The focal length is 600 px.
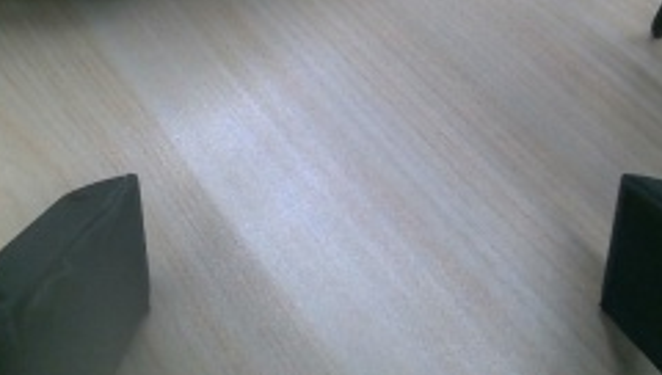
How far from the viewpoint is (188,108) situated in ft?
0.394

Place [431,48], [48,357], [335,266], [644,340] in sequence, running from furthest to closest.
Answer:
1. [431,48]
2. [335,266]
3. [644,340]
4. [48,357]

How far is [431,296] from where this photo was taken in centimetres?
10.2

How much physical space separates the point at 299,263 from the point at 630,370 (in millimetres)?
56

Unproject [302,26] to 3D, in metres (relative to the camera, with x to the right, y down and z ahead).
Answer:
(-0.006, -0.035, 0.130)

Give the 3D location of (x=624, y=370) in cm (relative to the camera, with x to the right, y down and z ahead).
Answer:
(4.7, 2.9, 9.6)

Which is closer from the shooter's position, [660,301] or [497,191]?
[660,301]

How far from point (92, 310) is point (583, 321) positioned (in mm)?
76

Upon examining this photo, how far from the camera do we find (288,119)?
0.119m

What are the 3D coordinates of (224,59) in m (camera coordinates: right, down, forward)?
(-0.022, -0.027, 0.126)

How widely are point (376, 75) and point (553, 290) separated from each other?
0.177 feet

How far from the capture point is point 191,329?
0.326 feet

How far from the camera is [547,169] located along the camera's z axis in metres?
0.114

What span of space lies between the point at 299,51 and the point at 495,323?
6.7 cm

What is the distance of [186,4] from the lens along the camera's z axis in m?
0.134

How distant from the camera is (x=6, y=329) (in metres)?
0.056

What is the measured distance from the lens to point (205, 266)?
0.343 feet

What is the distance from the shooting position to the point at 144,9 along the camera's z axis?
0.435ft

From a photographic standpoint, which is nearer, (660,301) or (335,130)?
(660,301)

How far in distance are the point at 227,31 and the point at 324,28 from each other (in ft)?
0.069

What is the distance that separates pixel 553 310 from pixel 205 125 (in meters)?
0.072

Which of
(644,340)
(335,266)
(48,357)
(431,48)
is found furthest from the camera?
(431,48)

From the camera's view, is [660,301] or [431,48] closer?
[660,301]
